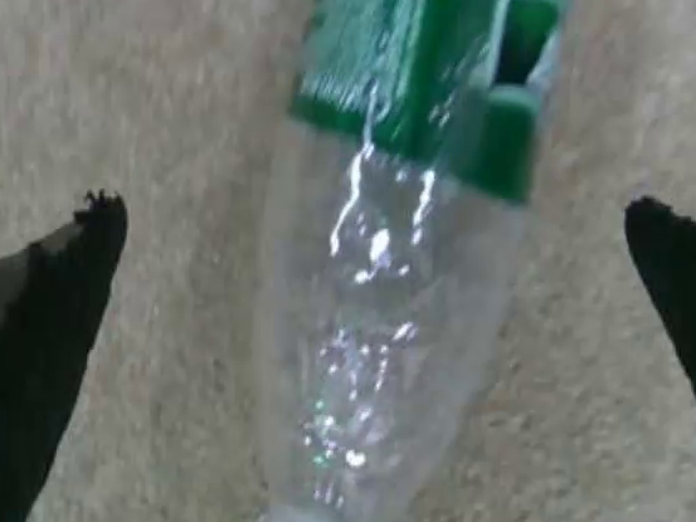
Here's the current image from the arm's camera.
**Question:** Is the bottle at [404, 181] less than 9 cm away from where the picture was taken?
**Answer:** no

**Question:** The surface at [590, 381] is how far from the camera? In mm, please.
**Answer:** Roughly 173 mm from the viewpoint.

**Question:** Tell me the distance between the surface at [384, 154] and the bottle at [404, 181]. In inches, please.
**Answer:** It comes to 0.2 in.

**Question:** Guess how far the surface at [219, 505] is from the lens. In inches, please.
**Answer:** That's 6.7 in.

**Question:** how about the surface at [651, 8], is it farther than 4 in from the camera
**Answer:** yes

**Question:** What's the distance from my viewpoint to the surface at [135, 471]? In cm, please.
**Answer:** Its depth is about 16.8 cm.

